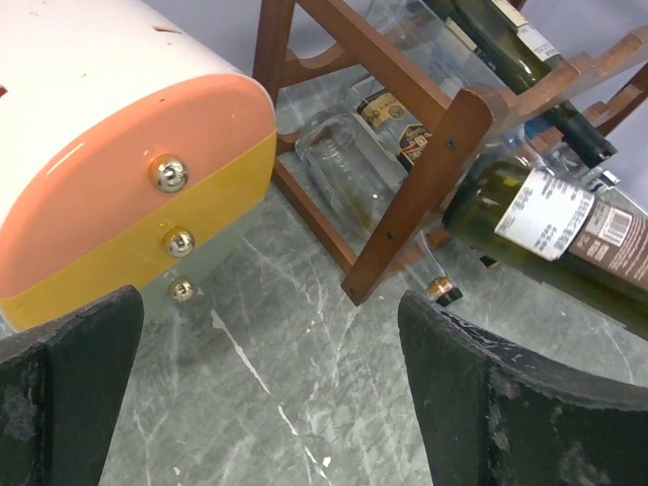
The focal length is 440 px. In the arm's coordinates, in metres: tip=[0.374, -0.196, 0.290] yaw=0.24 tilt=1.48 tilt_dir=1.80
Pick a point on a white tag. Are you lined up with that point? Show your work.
White tag: at (542, 222)
Where the gripper would land if it went straight down: (229, 442)
Error right in the picture ≈ 0.196 m
Error up in the picture ≈ 0.115 m
Picture right, in the arm's axes = (cos(yaw), sin(yaw)) = (cos(0.24), sin(0.24)) = (0.971, 0.238)
Picture up, in the arm's axes = (-sin(yaw), cos(yaw)) = (-0.238, 0.971)
Move = error right × picture right + error up × picture up = 0.196 × (0.971, 0.238) + 0.115 × (-0.238, 0.971) = (0.163, 0.158) m
Target = tip + move = (0.374, -0.196) + (0.163, 0.158) = (0.537, -0.038) m
Length of the move = √(0.163² + 0.158²) = 0.227 m
Lined up (within 0.02 m)? 0.227 ≥ 0.02, so no
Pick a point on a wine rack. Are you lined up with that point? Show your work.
Wine rack: at (468, 118)
Where the gripper would land if it went straight down: (229, 442)
Error right in the picture ≈ 0.118 m
Error up in the picture ≈ 0.141 m
Picture right, in the arm's axes = (cos(yaw), sin(yaw)) = (cos(0.24), sin(0.24)) = (0.971, 0.238)
Picture up, in the arm's axes = (-sin(yaw), cos(yaw)) = (-0.238, 0.971)
Move = error right × picture right + error up × picture up = 0.118 × (0.971, 0.238) + 0.141 × (-0.238, 0.971) = (0.081, 0.165) m
Target = tip + move = (0.374, -0.196) + (0.081, 0.165) = (0.455, -0.031) m
Length of the move = √(0.081² + 0.165²) = 0.184 m
Lined up (within 0.02 m)? 0.184 ≥ 0.02, so no
